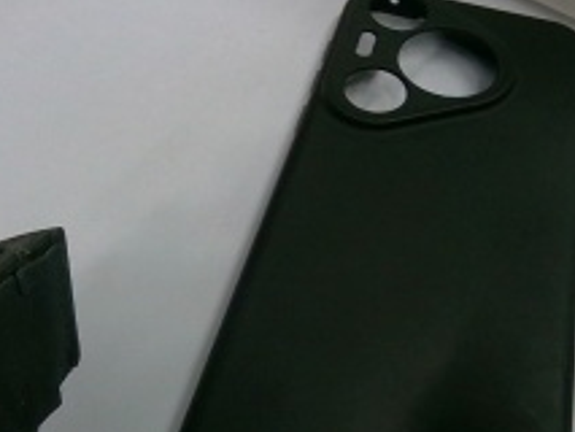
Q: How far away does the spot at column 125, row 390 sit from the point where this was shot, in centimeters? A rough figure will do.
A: approx. 13 centimeters
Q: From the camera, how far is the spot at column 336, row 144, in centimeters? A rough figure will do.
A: approx. 15 centimeters
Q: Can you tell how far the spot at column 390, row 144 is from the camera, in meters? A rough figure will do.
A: approx. 0.15 meters
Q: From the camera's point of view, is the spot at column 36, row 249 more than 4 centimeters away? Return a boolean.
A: true
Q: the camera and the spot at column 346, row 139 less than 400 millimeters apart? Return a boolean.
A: true
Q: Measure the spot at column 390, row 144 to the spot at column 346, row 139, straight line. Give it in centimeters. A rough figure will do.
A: approx. 1 centimeter
